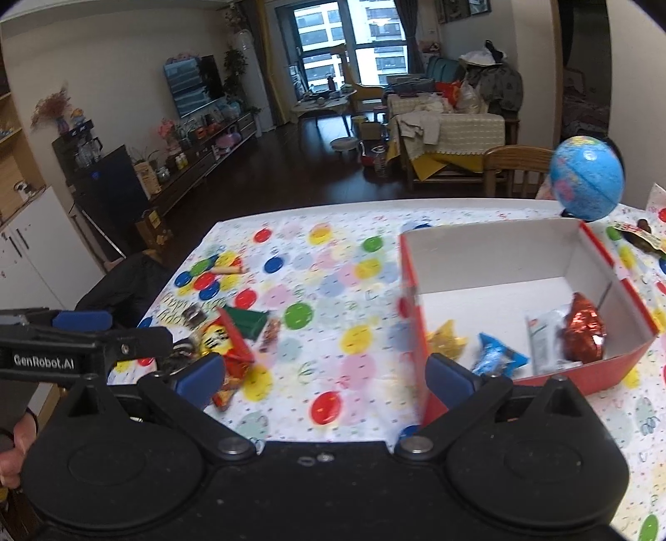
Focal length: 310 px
Measure the straight-line distance from the spot at pixel (x=192, y=356) to the spot at pixel (x=331, y=91).
A: 1.1 metres B: 2.5 metres C: 1.7 metres D: 3.9 metres
D
Measure the straight-line distance from the spot at pixel (x=569, y=203) to the spot at pixel (x=263, y=87).
A: 4.8 metres B: 9.3 metres C: 18.3 metres
A
Measure the straight-line distance from the spot at pixel (x=217, y=330) to the spot at pixel (x=95, y=136).
A: 2.6 metres B: 1.3 metres
A
